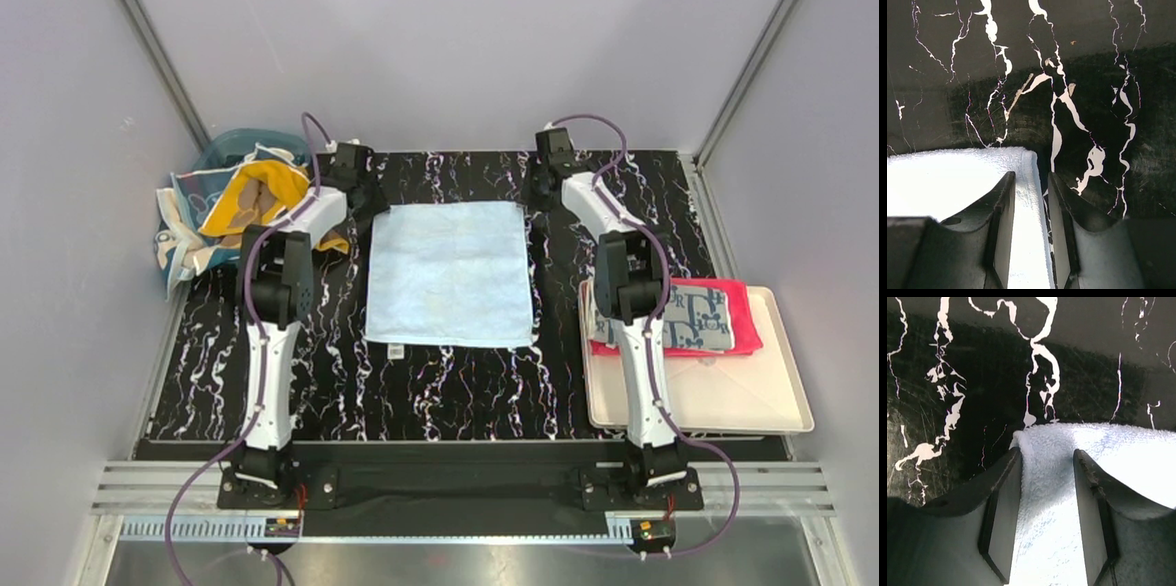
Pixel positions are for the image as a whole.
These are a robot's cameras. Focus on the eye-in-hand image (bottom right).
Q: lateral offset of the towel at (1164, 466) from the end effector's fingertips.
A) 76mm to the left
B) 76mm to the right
B) 76mm to the right
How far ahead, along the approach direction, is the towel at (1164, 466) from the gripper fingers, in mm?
12mm
